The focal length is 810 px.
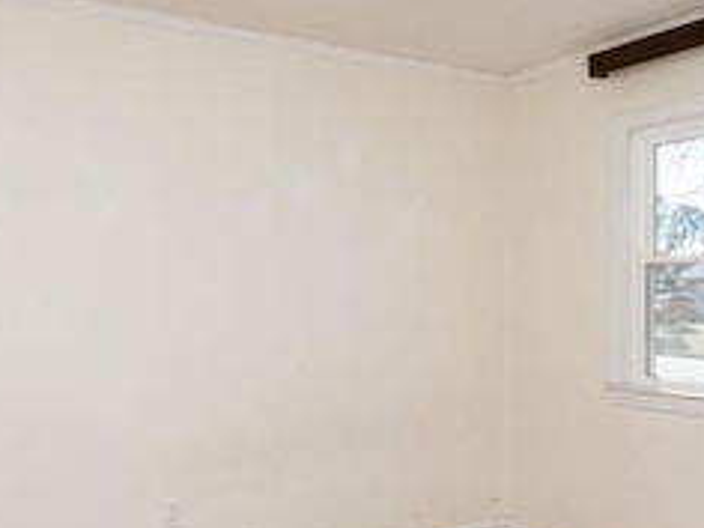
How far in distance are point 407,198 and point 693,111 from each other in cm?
144

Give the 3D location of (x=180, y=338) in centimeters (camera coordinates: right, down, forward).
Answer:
(-78, 35, 364)

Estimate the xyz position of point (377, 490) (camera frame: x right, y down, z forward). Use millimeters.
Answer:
(130, 1194, 4184)

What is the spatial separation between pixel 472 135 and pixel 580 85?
634 millimetres

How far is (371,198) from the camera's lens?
4.28 m

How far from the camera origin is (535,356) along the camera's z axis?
452 cm

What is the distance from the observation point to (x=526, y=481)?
4499mm

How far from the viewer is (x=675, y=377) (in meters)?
3.91

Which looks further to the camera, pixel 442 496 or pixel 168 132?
pixel 442 496

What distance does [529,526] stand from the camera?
445 cm

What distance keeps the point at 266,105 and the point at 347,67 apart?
530mm

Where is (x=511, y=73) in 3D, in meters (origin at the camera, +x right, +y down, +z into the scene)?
(0.90, -1.06, 4.72)

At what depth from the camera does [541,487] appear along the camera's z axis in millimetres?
4398

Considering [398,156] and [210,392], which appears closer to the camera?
[210,392]

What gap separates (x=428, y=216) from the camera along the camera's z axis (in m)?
4.48

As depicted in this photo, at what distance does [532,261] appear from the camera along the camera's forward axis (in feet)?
15.0

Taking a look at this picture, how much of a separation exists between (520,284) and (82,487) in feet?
8.52

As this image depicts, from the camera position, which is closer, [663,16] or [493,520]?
[663,16]

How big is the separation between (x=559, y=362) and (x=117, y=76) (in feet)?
8.65

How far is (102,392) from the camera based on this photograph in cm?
344

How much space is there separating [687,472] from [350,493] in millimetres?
1607
